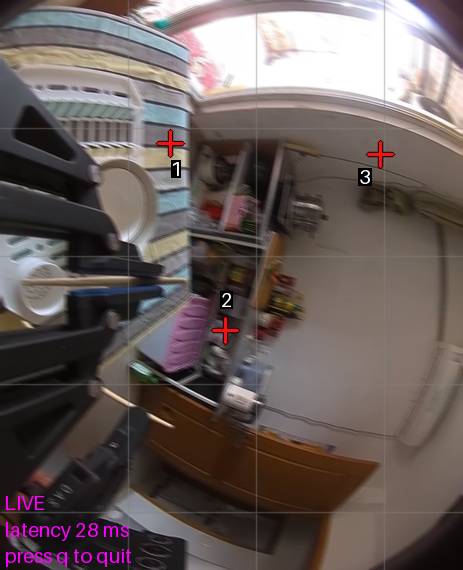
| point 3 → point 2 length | 5.3 ft |
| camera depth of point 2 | 5.2 ft |
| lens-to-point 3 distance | 2.8 ft |
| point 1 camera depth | 1.3 ft |
